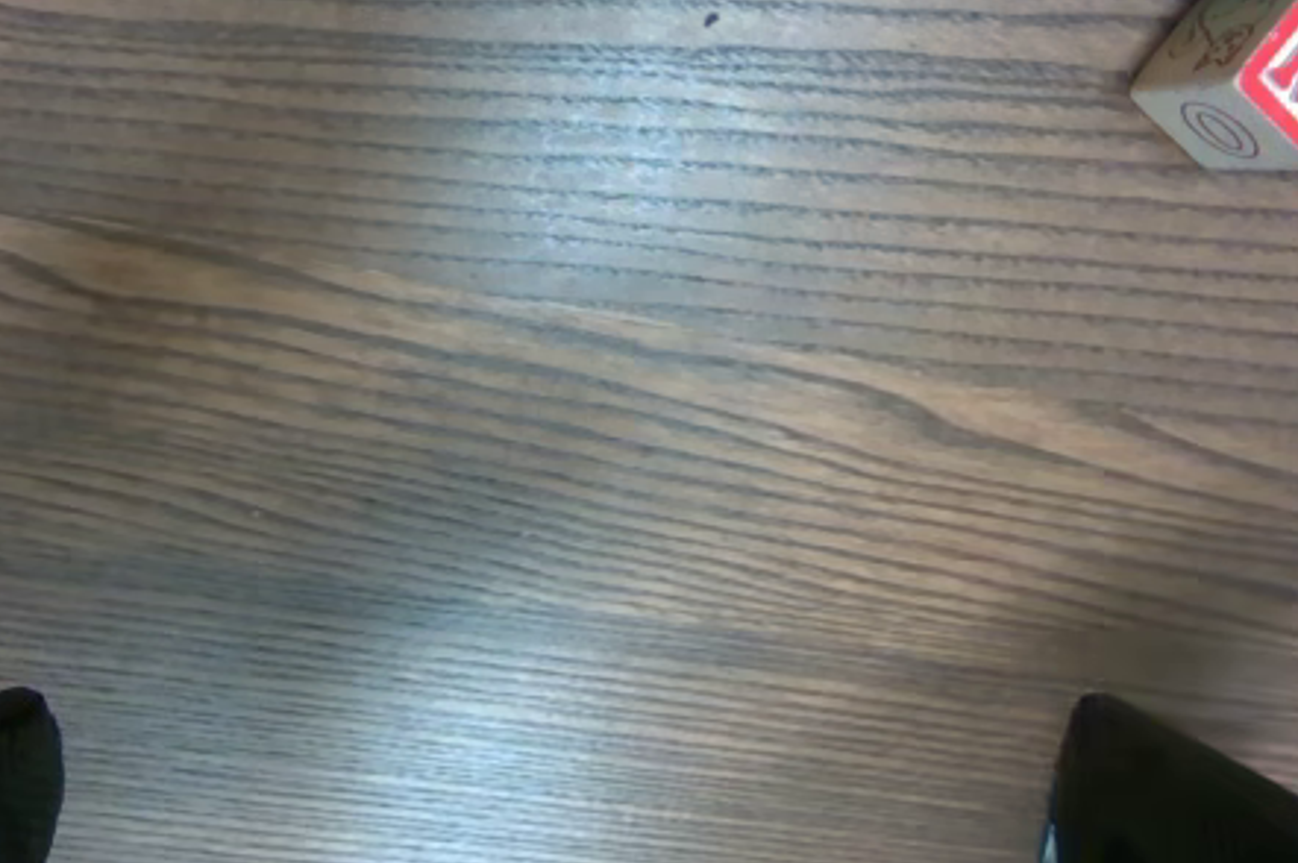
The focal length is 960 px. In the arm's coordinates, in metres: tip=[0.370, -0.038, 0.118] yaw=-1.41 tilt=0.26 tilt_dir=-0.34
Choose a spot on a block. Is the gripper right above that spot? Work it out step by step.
Block: pixel (1275, 71)
Spot straight below the gripper: (468, 434)
Offset right in the image ~ 0.159 m
Offset up in the image ~ 0.079 m
Image right, in the arm's axes = (cos(yaw), sin(yaw)) = (cos(-1.41), sin(-1.41)) = (0.160, -0.987)
Image up, in the arm's axes = (-sin(yaw), cos(yaw)) = (0.987, 0.160)
Move = offset right * image right + offset up * image up = 0.159 * (0.160, -0.987) + 0.079 * (0.987, 0.160) = (0.103, -0.144) m
Goal = tip + move = (0.370, -0.038) + (0.103, -0.144) = (0.473, -0.182) m
Length of the move = sqrt(0.103**2 + (-0.144)**2) = 0.177 m
Lined up (within 0.02 m)? 0.177 >= 0.02, so no
